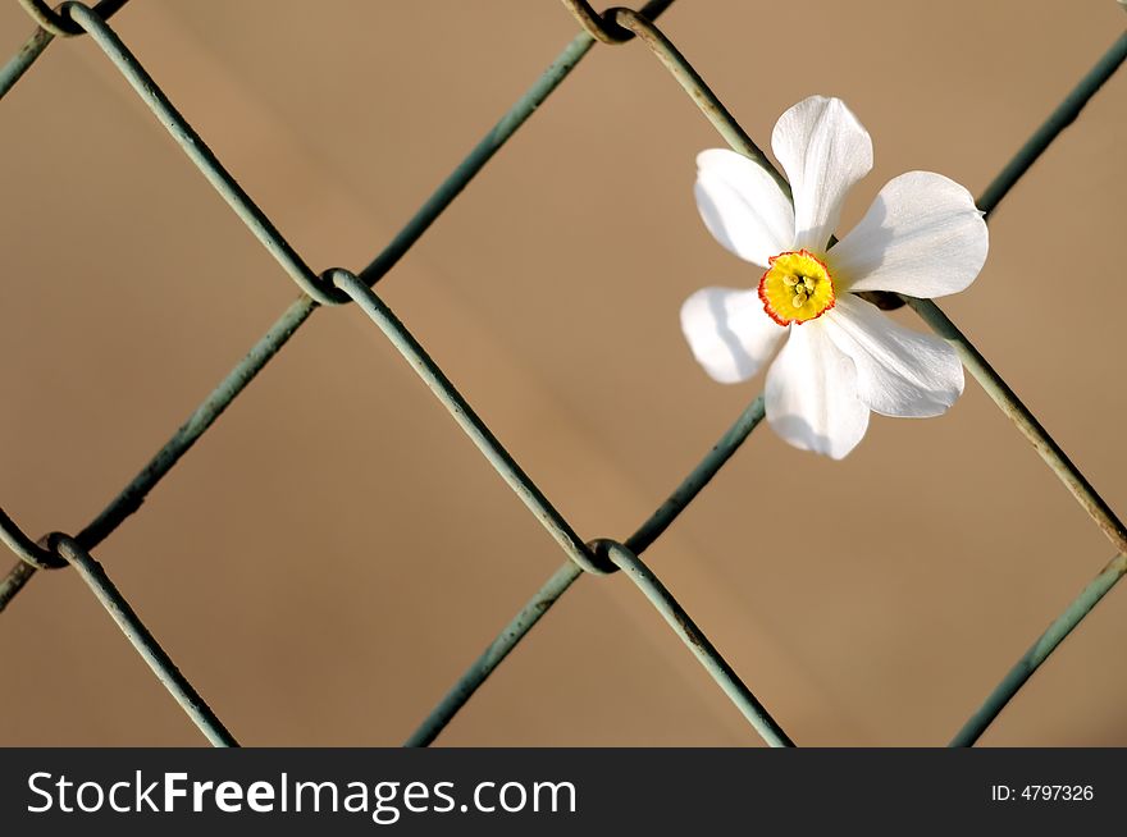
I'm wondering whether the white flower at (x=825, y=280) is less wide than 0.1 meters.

yep

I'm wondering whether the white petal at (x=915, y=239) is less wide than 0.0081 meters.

nope

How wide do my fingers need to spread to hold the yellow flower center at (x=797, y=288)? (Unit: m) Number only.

0.011

